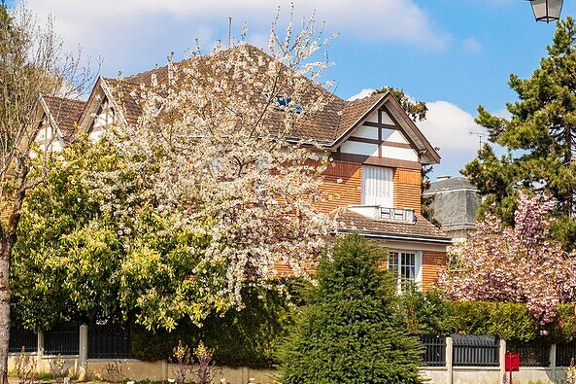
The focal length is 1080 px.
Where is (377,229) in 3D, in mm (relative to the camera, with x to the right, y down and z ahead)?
(3173, 1344, 38073)

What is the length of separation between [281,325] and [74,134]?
36.6ft

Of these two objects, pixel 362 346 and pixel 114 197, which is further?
pixel 114 197

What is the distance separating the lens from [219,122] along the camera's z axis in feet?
105

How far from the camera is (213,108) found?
3240 cm

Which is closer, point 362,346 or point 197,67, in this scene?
point 362,346

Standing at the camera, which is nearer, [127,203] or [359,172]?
[127,203]

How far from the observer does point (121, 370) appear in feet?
103

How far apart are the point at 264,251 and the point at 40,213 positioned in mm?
6651

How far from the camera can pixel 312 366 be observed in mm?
14402

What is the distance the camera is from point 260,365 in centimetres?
2943

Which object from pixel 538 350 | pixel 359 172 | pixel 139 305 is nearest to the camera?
pixel 139 305

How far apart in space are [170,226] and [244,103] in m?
5.08

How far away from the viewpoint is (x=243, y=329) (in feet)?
96.8

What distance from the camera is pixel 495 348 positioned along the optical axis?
32718 millimetres

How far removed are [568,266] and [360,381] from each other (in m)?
28.4

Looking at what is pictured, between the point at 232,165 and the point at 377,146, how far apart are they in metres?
10.8

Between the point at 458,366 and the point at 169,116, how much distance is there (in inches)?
448

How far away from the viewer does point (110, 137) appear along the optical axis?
103 feet

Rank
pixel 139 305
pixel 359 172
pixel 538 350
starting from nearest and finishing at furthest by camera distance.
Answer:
pixel 139 305
pixel 538 350
pixel 359 172

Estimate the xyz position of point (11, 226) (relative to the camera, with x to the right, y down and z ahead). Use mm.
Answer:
(-6974, 881, 27372)

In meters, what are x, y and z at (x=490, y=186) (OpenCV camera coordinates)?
(8.38, -0.24, 44.33)

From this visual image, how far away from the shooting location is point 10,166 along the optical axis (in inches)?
1223
